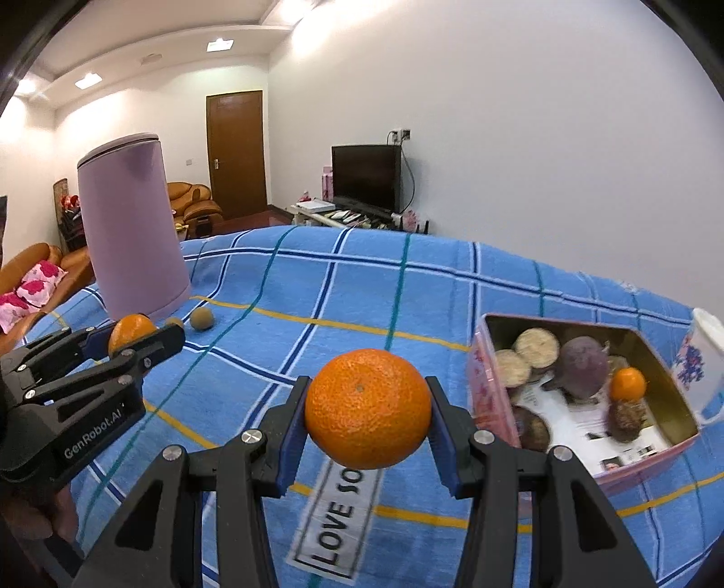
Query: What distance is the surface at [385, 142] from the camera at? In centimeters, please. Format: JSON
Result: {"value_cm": 165.3}
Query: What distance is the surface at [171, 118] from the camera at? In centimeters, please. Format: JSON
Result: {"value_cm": 245.7}
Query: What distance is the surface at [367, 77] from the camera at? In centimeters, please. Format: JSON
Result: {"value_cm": 152.7}
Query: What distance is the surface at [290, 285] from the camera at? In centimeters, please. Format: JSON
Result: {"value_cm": 30.2}
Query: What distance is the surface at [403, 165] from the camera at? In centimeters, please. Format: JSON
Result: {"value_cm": 159.3}
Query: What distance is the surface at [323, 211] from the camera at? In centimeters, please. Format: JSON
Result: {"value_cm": 206.2}
